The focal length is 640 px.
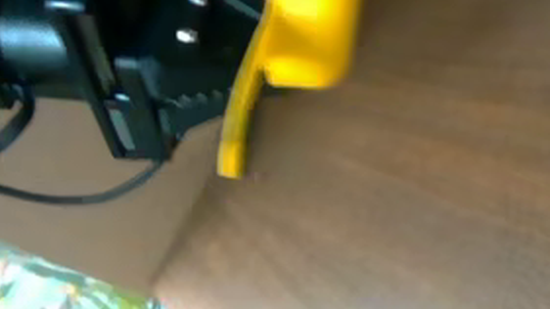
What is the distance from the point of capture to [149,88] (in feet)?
0.842

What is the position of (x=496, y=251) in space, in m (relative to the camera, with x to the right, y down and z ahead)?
(0.164, 0.072, 0.454)

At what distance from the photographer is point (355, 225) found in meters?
0.622

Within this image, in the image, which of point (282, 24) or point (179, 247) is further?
point (179, 247)

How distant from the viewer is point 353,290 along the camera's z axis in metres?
0.579

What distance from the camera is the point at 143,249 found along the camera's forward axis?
1001 mm

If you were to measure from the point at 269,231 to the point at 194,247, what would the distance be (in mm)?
195

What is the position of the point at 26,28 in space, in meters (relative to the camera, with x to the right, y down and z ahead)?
(-0.094, -0.049, 0.261)

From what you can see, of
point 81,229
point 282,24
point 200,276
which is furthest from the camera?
point 81,229

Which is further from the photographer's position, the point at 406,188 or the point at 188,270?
the point at 188,270

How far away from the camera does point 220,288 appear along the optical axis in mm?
804

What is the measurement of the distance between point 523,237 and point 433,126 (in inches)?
6.87

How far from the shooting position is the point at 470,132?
21.20 inches

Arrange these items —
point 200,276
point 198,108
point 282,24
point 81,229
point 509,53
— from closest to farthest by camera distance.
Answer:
point 282,24 → point 198,108 → point 509,53 → point 200,276 → point 81,229

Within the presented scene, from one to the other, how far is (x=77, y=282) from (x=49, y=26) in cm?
247.0

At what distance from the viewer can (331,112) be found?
0.770 meters

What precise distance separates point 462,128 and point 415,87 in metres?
0.105

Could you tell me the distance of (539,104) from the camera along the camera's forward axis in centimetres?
48.3

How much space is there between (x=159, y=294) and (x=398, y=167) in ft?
1.612

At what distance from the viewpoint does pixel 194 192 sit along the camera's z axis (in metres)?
1.013

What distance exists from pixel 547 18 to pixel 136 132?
0.392 metres

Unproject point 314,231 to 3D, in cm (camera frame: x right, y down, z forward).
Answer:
(4.4, 8.2, 68.2)

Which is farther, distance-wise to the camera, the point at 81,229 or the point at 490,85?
the point at 81,229
